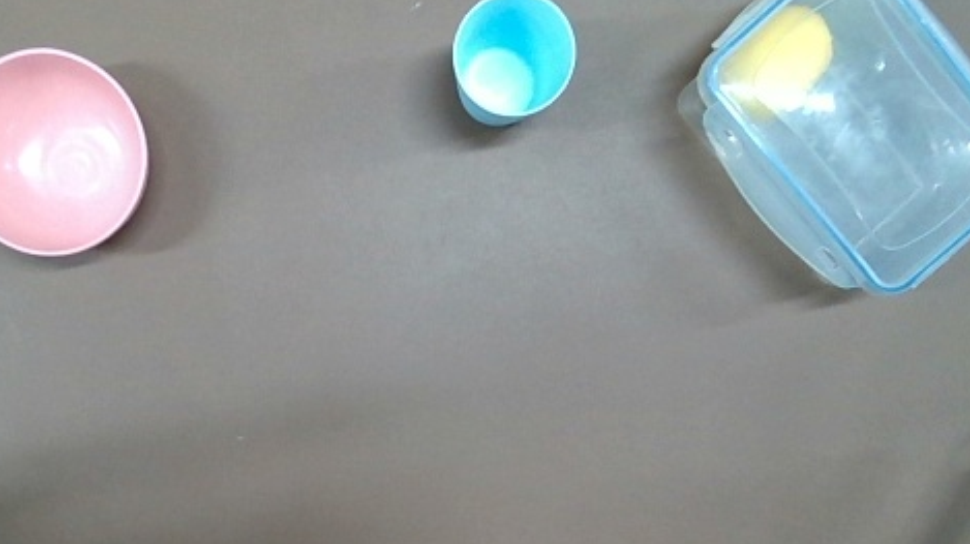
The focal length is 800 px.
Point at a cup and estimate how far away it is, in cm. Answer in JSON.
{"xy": [513, 50], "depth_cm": 55.8}
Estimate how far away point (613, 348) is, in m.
0.599
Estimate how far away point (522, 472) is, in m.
0.611
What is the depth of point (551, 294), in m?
0.593
